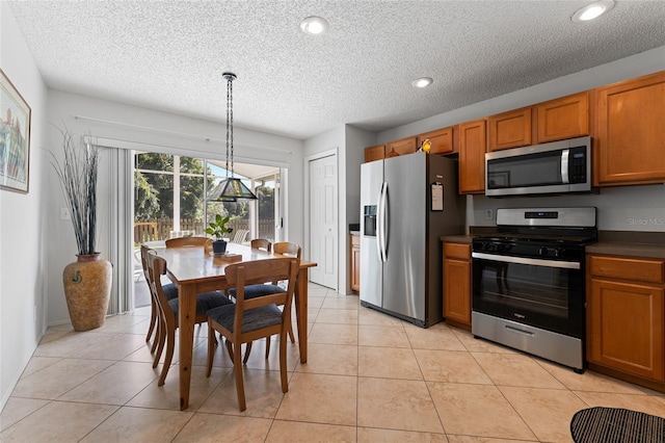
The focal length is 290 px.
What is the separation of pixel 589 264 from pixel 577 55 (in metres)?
1.68

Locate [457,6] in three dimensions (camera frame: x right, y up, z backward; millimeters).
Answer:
(781, 1338, -1795)

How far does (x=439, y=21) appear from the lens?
6.33 ft

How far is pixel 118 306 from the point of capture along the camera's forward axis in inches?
130

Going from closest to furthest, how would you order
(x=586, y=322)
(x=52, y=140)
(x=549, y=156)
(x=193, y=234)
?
(x=586, y=322) < (x=549, y=156) < (x=52, y=140) < (x=193, y=234)

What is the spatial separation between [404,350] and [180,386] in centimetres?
170

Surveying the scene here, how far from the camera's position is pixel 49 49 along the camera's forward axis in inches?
89.0

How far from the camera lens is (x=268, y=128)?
4.24 m

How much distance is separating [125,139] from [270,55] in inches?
85.3

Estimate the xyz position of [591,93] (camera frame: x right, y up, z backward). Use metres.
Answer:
(2.04, 1.01, -2.27)

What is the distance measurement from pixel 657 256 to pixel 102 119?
4.95 metres

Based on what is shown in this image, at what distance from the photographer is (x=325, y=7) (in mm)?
1796

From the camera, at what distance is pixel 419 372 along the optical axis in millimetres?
2115

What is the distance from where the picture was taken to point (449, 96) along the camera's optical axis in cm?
315

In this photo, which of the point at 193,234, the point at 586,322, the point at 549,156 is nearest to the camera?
the point at 586,322

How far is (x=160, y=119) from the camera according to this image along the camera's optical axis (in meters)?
3.54

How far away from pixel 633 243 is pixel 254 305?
289 centimetres

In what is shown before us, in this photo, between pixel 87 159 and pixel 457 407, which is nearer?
pixel 457 407

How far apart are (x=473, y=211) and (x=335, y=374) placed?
7.72 feet

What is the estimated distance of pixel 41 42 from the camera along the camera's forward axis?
2.17m

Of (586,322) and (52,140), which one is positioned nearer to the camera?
(586,322)

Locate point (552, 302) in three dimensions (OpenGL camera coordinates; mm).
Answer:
(1703, -624, -2230)

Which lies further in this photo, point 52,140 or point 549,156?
point 52,140
